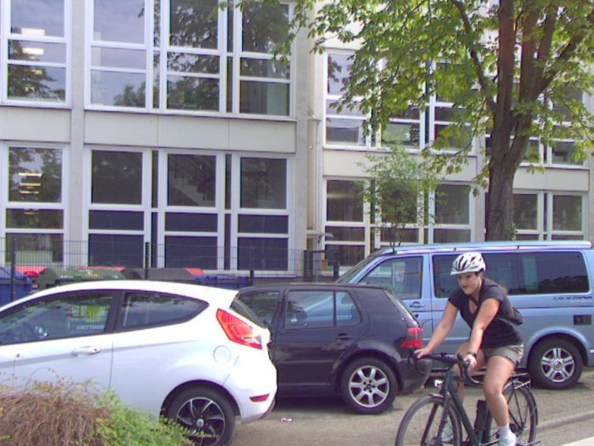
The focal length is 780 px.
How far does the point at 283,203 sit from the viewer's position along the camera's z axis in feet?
66.7

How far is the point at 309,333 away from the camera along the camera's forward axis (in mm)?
8810

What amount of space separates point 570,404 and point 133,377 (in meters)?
5.25

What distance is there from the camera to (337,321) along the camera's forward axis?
8.87m

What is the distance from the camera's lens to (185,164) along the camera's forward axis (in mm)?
23030

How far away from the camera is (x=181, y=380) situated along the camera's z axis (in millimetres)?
6435

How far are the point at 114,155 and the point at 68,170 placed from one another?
4.77m

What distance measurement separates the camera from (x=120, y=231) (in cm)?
1798

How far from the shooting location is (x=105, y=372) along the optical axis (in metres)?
6.44

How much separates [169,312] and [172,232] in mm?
11819

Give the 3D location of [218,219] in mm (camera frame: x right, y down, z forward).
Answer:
(-1907, -93, 18766)

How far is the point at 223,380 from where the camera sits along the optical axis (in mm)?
6472

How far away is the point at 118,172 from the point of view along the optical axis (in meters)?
22.4

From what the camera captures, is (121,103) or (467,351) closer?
(467,351)

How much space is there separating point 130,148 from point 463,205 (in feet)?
40.6

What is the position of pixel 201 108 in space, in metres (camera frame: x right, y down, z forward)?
(-2.33, -2.63, 18.79)

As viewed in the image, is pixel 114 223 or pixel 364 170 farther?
pixel 364 170

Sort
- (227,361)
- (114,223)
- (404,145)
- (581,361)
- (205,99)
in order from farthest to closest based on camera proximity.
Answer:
(404,145) > (205,99) > (114,223) > (581,361) > (227,361)

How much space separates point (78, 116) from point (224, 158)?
357cm

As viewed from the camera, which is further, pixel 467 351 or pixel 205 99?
pixel 205 99

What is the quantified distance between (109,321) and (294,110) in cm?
1352

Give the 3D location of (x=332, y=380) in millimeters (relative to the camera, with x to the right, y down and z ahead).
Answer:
(380, 1695, 8746)

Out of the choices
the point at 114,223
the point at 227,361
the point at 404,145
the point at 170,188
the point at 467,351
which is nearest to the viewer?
the point at 467,351
